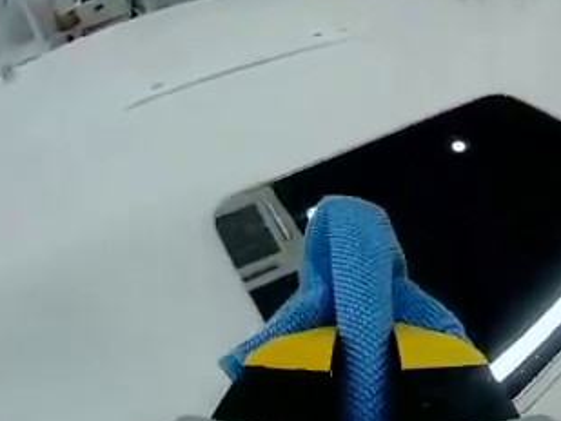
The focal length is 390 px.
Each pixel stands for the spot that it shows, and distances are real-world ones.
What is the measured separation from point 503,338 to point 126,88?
0.427 meters

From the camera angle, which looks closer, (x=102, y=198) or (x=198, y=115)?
(x=102, y=198)

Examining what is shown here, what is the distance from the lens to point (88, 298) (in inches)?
7.01

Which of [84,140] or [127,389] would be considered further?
[84,140]

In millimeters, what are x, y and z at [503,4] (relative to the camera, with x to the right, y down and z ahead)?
(356, -334, 480)

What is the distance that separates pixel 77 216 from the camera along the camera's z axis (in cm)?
23.2

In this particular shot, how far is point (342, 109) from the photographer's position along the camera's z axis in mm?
274

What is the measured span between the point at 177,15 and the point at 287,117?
0.585 meters

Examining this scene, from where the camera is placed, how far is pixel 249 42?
446 millimetres

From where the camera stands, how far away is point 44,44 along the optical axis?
1531 mm

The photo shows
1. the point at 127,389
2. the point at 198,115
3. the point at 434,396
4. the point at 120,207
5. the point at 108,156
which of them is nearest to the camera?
the point at 434,396

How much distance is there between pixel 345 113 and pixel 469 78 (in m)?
0.120

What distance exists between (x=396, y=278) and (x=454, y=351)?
0.155 ft

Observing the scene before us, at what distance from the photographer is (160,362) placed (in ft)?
0.480

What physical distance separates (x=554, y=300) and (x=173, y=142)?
26.3cm

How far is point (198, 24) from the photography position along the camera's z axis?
588 millimetres

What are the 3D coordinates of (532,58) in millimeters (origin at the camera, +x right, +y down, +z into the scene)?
(251, -150, 303)

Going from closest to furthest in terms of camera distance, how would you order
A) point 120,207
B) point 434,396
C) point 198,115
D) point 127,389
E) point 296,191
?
point 434,396 → point 127,389 → point 296,191 → point 120,207 → point 198,115

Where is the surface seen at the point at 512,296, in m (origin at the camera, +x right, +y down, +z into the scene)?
(0.090, 0.037, 0.129)

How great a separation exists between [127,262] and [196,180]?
71 millimetres

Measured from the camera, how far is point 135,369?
14.5 centimetres

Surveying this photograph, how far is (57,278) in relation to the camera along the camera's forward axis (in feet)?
0.628
